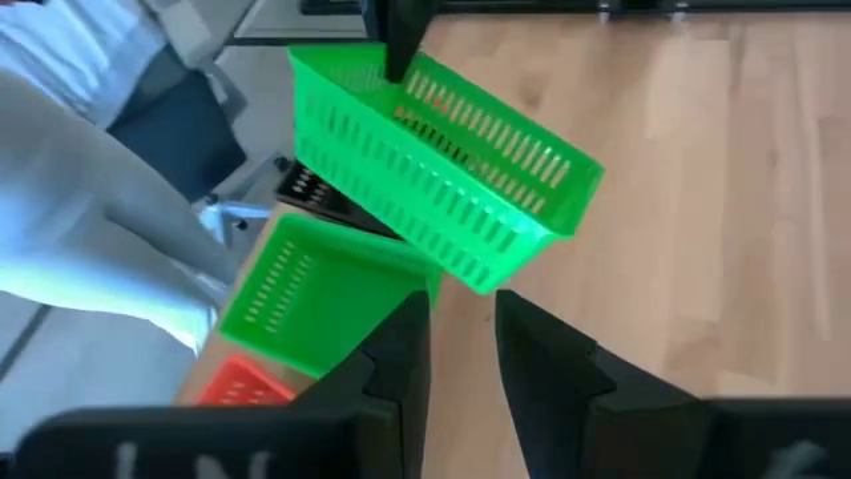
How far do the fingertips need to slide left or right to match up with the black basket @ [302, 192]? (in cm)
The lateral shift required before the jaws line up with the black basket @ [302, 192] is 13.1 centimetres left.
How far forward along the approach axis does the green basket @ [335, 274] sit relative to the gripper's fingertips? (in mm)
The forward offset of the green basket @ [335, 274] from the gripper's fingertips along the gripper's pointing direction is 261 millimetres.
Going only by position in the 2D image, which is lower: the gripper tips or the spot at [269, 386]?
The spot at [269, 386] is lower in the 2D image.
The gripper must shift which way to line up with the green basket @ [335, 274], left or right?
In the photo, the green basket @ [335, 274] is found to the left of the gripper.
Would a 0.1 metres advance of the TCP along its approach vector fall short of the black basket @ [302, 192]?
Yes
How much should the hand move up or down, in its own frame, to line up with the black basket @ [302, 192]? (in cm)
In the gripper frame, the vertical correction needed to align with the black basket @ [302, 192] is 4.9 centimetres down.
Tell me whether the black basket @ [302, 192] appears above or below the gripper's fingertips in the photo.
In the photo, the black basket @ [302, 192] is above the gripper's fingertips.
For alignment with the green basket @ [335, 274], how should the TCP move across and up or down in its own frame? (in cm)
To line the gripper up with the green basket @ [335, 274] in its own frame, it should move 9.3 centimetres left and 11.4 centimetres down.
